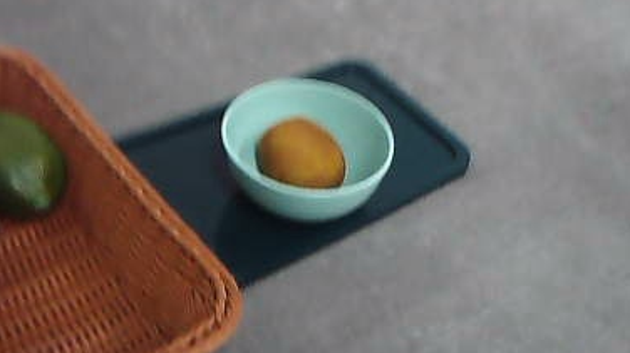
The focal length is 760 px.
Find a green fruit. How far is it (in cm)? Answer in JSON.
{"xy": [7, 154], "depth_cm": 46.2}
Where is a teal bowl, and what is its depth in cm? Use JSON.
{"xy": [361, 129], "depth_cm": 57.0}
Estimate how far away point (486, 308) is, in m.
0.526
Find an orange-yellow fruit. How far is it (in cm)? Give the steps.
Pixel: (300, 154)
Opposite edges: (257, 153), (342, 153)
Apparent size = 342 - 257 = 85 px
Real size ≈ 6.1 cm
Depth = focal length · real size / apparent size = 760 · 6.1 / 85 = 54.5 cm
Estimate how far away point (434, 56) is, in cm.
72.8
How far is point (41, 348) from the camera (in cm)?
43.4
